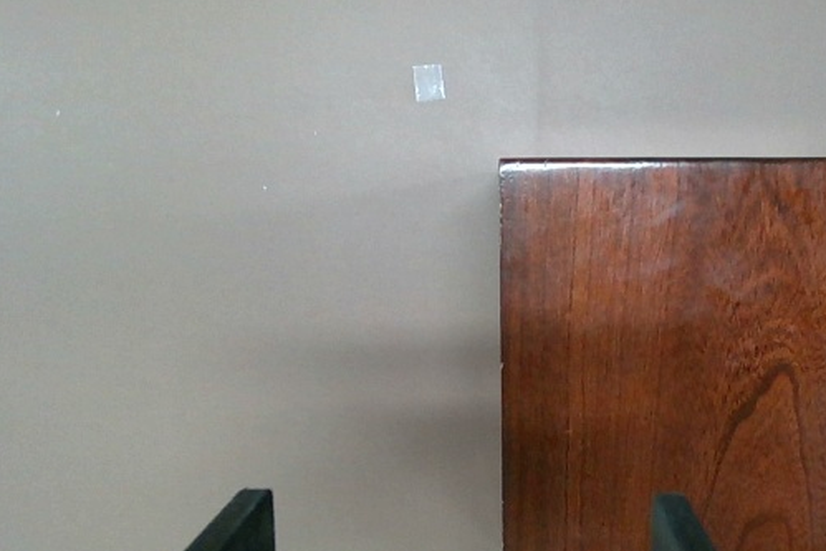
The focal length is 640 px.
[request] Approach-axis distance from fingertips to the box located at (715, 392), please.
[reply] Looks like 19.1 cm.
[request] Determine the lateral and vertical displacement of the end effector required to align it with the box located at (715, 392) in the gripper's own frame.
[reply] Shift 12.7 cm to the right and 2.6 cm down.
